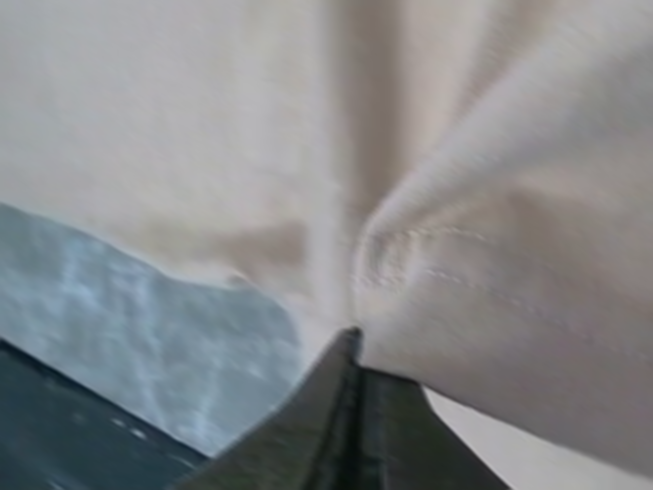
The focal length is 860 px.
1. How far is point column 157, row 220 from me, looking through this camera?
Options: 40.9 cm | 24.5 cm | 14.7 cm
24.5 cm
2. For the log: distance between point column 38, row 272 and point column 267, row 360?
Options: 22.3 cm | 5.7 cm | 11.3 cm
11.3 cm
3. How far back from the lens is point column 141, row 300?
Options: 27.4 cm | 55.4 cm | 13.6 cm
27.4 cm
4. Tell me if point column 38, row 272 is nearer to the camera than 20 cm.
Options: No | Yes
No
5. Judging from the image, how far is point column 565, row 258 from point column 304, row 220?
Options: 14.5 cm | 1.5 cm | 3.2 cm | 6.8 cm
6.8 cm
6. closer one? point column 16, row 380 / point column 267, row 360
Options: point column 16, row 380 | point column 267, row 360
point column 267, row 360
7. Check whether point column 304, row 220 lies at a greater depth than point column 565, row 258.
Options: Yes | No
Yes
